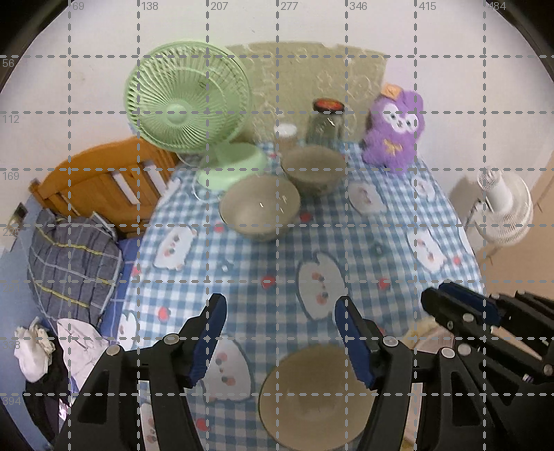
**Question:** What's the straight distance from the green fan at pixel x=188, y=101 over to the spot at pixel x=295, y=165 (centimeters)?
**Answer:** 23.1 cm

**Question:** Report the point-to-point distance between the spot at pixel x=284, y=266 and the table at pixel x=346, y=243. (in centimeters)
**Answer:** 11.6 cm

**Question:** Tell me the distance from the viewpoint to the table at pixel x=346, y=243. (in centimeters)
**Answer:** 35.5 cm

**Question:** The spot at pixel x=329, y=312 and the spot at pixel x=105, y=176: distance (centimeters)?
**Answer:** 80.8 cm

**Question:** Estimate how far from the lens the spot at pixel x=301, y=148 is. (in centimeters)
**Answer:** 40.5 cm

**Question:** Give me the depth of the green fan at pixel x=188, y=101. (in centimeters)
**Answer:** 22.9 cm

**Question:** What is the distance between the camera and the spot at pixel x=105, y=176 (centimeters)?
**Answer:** 54.4 cm

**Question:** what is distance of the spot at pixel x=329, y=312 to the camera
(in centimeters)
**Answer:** 29.1 cm

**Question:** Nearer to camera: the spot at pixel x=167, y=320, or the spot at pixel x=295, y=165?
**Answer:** The spot at pixel x=167, y=320

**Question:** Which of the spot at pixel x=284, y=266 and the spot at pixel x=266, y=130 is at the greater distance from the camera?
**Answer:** The spot at pixel x=266, y=130

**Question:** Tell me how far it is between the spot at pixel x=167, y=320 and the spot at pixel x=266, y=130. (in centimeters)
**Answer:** 49.0 cm

